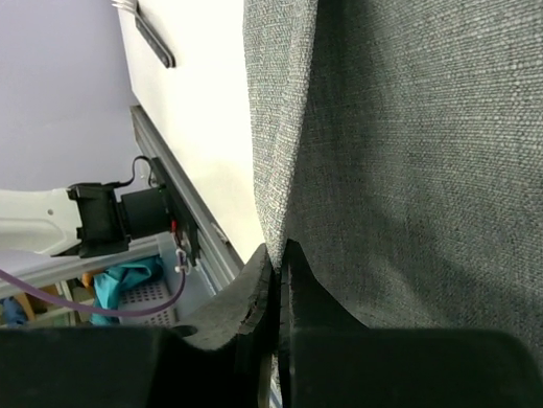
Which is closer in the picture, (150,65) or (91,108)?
(150,65)

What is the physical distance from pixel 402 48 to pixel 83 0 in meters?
0.688

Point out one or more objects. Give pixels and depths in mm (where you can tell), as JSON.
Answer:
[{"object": "napkin", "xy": [461, 153], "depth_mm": 107}, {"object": "rail", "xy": [204, 213]}, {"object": "fork", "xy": [144, 23], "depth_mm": 446}]

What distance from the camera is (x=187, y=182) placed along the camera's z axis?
1.615 ft

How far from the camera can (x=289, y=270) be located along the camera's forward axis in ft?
0.369

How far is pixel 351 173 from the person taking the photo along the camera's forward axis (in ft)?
0.488

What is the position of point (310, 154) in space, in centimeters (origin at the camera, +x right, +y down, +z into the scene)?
(1.5, -1.9, 15.6)

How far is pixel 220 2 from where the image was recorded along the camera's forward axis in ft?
0.809

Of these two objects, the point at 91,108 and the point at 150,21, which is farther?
the point at 91,108

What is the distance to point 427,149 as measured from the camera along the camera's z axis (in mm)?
117

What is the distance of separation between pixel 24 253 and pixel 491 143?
2.808 ft

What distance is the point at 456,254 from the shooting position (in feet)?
0.379

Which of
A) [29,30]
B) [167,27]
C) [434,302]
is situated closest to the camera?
[434,302]

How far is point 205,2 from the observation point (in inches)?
10.71

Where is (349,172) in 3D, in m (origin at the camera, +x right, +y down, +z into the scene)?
(0.028, -0.012, 0.149)

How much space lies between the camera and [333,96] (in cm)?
14.7

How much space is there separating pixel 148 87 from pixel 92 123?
253mm

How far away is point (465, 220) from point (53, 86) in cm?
74.9
